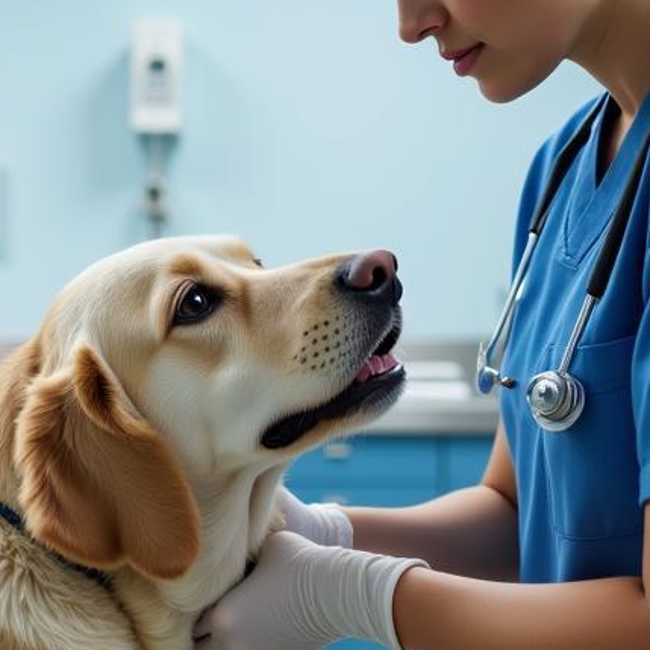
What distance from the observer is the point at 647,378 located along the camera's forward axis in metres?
0.96

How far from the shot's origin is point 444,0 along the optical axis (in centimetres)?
115

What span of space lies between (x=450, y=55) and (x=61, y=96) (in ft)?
11.0

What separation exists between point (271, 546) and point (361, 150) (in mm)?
3340

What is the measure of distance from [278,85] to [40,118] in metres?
0.75

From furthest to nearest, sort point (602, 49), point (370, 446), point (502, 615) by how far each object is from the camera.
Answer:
1. point (370, 446)
2. point (602, 49)
3. point (502, 615)

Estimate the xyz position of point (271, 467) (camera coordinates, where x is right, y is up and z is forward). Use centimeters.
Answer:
(-5, -12, 122)

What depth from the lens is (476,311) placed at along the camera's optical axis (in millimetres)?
4520

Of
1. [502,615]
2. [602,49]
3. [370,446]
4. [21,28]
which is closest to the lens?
[502,615]

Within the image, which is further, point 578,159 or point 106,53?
point 106,53

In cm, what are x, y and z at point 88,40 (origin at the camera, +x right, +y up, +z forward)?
(-74, 89, 441)

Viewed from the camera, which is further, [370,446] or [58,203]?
[58,203]

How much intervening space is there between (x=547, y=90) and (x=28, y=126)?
5.38ft

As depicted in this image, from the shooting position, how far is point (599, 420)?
3.48 feet

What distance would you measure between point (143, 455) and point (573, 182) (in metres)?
0.48

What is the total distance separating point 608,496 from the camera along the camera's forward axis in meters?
1.06

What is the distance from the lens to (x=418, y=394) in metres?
3.74

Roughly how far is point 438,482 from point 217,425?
2404 millimetres

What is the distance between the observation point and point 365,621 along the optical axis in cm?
109

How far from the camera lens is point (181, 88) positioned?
4.37 metres

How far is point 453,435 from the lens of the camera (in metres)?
3.52

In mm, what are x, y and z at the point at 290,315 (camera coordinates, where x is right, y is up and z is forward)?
(-30, 8, 1208)

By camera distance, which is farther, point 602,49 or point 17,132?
point 17,132
